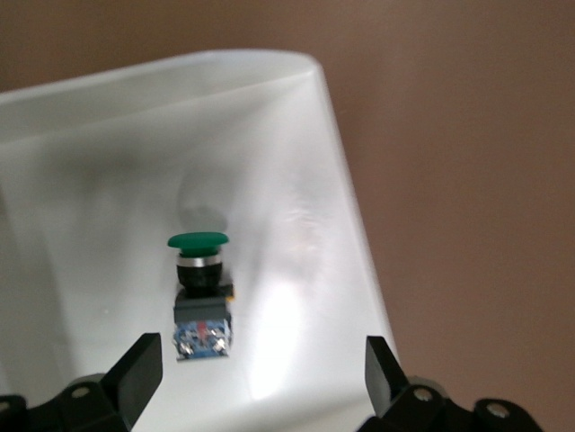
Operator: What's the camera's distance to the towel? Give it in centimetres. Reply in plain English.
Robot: This photo doesn't show any towel.
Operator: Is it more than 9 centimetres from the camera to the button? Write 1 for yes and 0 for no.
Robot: 1
